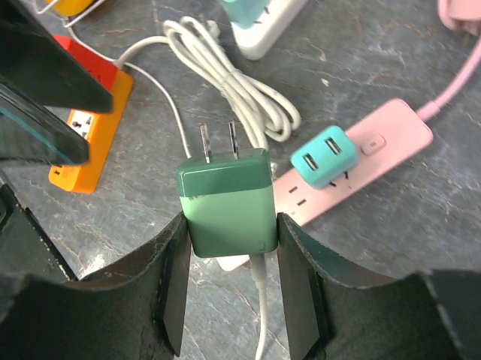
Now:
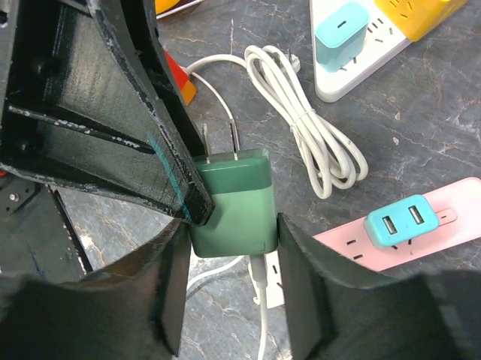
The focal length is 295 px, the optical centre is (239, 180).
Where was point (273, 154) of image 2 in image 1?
[214, 124]
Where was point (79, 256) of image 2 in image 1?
[60, 264]
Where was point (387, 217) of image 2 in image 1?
[307, 155]
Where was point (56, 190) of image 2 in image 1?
[27, 208]
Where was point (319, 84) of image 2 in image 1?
[240, 43]
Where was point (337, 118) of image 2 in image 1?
[267, 73]
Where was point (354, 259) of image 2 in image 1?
[298, 205]
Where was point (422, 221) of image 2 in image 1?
[339, 151]
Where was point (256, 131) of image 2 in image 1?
[195, 105]
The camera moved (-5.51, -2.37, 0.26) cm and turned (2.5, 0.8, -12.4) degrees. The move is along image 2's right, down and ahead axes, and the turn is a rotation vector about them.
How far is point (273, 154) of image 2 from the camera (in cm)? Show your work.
Match in image 1: (214, 124)
Lens distortion: small
With the camera's turn undone = (214, 124) rotated by (-2.5, -0.8, 12.4) degrees = (221, 133)
Parallax in x = 221 − 273 = -52 px
Pixels from centre = 221 − 239 = -18 px
Depth = (focal length × move right − pixels from centre × move ahead) ÷ parallax = (295 × (-5.51) − (-18) × 0.26) ÷ (-52) = (-1625.45 − (-4.68)) ÷ (-52) = -1620.77 ÷ (-52) = 31.2 cm
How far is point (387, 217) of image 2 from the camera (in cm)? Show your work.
Match in image 1: (307, 155)
Lens distortion: small
With the camera's turn undone = (307, 155) rotated by (-2.5, -0.8, 12.4) degrees = (305, 183)
Parallax in x = 305 − 387 = -82 px
Pixels from centre = 305 − 239 = 66 px
Depth = (focal length × move right − pixels from centre × move ahead) ÷ parallax = (295 × (-5.51) − 66 × 0.26) ÷ (-82) = (-1625.45 − 17.16) ÷ (-82) = -1642.61 ÷ (-82) = 20.0 cm
